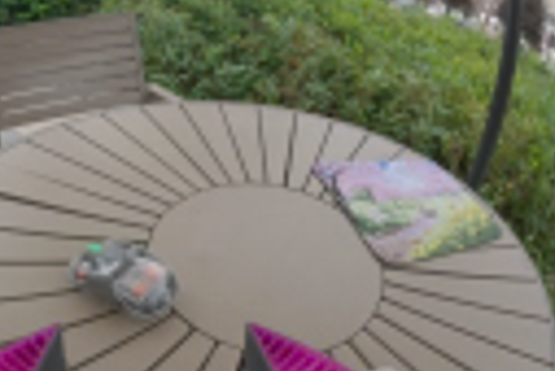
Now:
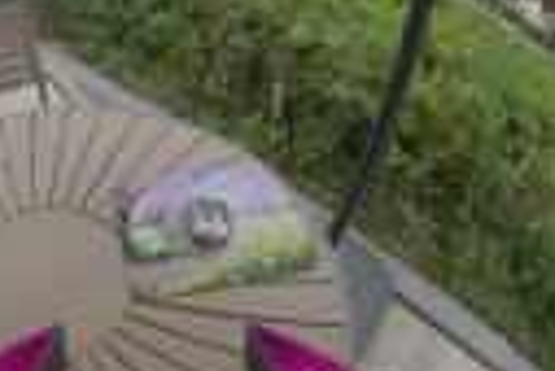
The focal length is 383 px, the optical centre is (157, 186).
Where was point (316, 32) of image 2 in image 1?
[391, 77]
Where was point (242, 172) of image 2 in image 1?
[414, 162]
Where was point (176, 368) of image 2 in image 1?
[448, 329]
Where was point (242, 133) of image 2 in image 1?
hidden
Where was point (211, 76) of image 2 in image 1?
hidden
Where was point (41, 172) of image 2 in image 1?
[220, 151]
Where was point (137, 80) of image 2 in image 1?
hidden
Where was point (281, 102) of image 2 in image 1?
hidden
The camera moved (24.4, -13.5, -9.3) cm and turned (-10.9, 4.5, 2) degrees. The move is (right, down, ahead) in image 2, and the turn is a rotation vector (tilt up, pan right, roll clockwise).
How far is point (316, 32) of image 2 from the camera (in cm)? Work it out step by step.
In image 1: (391, 77)
Lens distortion: too large to triangulate
Estimated depth ≈ 164.0 cm
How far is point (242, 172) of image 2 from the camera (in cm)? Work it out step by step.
In image 1: (414, 162)
Lens distortion: too large to triangulate
Estimated depth ≈ 64.8 cm
